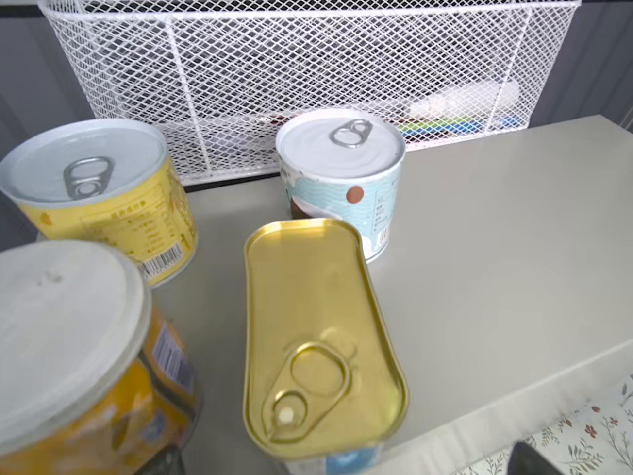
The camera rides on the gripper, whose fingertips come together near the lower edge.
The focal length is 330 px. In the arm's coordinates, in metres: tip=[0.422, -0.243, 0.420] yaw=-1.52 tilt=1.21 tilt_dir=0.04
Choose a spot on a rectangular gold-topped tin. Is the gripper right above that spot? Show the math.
Rectangular gold-topped tin: pixel (325, 391)
Going straight down, the gripper lands at: (340, 471)
Offset right in the image ≈ -0.005 m
Offset up in the image ≈ 0.022 m
Image right, in the arm's axes = (cos(yaw), sin(yaw)) = (cos(-1.52), sin(-1.52)) = (0.051, -0.999)
Image up, in the arm's axes = (-sin(yaw), cos(yaw)) = (0.999, 0.051)
Move = offset right · image right + offset up · image up = -0.005 · (0.051, -0.999) + 0.022 · (0.999, 0.051) = (0.022, 0.006) m
Goal = tip + move = (0.422, -0.243) + (0.022, 0.006) = (0.444, -0.237) m
Distance to move = √(0.022² + 0.006²) = 0.023 m
Lined up (within 0.02 m)? 0.023 ≥ 0.02, so no
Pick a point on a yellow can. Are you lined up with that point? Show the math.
Yellow can: pixel (89, 178)
Going straight down, the gripper lands at: (340, 471)
Offset right in the image ≈ -0.120 m
Offset up in the image ≈ 0.112 m
Image right, in the arm's axes = (cos(yaw), sin(yaw)) = (cos(-1.52), sin(-1.52)) = (0.051, -0.999)
Image up, in the arm's axes = (-sin(yaw), cos(yaw)) = (0.999, 0.051)
Move = offset right · image right + offset up · image up = -0.120 · (0.051, -0.999) + 0.112 · (0.999, 0.051) = (0.106, 0.126) m
Goal = tip + move = (0.422, -0.243) + (0.106, 0.126) = (0.528, -0.117) m
Distance to move = √(0.106² + 0.126²) = 0.165 m
Lined up (within 0.02 m)? 0.165 ≥ 0.02, so no
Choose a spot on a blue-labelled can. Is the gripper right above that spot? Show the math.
Blue-labelled can: pixel (341, 148)
Going straight down, the gripper lands at: (340, 471)
Offset right in the image ≈ 0.001 m
Offset up in the image ≈ 0.150 m
Image right, in the arm's axes = (cos(yaw), sin(yaw)) = (cos(-1.52), sin(-1.52)) = (0.051, -0.999)
Image up, in the arm's axes = (-sin(yaw), cos(yaw)) = (0.999, 0.051)
Move = offset right · image right + offset up · image up = 0.001 · (0.051, -0.999) + 0.150 · (0.999, 0.051) = (0.150, 0.007) m
Goal = tip + move = (0.422, -0.243) + (0.150, 0.007) = (0.572, -0.236) m
Distance to move = √(0.150² + 0.007²) = 0.150 m
Lined up (within 0.02 m)? 0.150 ≥ 0.02, so no
